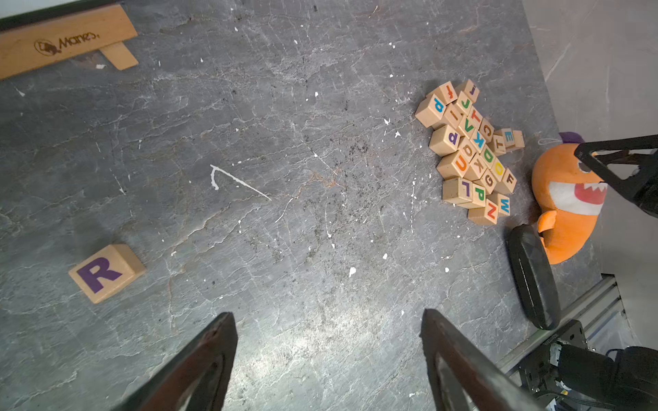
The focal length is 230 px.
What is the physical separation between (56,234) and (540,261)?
606 millimetres

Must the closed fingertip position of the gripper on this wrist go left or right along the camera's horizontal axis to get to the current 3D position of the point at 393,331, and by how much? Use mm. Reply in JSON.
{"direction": "right", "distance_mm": 83}

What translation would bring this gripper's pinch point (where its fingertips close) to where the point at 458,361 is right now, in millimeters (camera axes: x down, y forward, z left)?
(-6, -29, -37)

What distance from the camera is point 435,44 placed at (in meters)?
0.41

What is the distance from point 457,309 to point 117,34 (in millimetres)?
479

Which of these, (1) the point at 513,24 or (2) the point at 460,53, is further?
(1) the point at 513,24

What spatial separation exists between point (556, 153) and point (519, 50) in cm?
27.6

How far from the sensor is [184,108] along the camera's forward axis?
9.32 inches

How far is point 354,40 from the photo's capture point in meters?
0.34

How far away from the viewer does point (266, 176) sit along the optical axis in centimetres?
26.0

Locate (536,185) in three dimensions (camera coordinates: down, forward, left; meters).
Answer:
(-0.019, 0.442, -0.400)

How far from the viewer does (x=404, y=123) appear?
35.6 centimetres

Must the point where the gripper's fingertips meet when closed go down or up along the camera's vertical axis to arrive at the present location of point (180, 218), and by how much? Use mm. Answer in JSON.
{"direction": "up", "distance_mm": 30}

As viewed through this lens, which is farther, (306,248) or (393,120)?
(393,120)

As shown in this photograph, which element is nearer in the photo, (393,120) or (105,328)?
(105,328)

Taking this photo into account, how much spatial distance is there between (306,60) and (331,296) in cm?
28.1

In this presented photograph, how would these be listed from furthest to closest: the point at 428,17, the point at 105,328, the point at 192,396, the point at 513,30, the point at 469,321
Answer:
the point at 513,30
the point at 428,17
the point at 469,321
the point at 105,328
the point at 192,396

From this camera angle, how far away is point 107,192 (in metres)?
0.20

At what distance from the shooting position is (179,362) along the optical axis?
70 mm

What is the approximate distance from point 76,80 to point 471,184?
47.4cm

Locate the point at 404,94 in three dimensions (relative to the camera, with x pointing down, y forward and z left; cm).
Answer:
(-15.1, 36.4, -12.0)

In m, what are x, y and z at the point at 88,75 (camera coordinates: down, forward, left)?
(-0.103, 0.209, 0.219)

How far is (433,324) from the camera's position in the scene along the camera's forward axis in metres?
0.08

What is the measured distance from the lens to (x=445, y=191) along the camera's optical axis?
14.16 inches

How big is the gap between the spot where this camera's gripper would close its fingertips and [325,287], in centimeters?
17.8

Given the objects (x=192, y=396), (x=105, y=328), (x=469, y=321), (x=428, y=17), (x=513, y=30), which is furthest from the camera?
(x=513, y=30)

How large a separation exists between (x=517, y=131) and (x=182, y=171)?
542mm
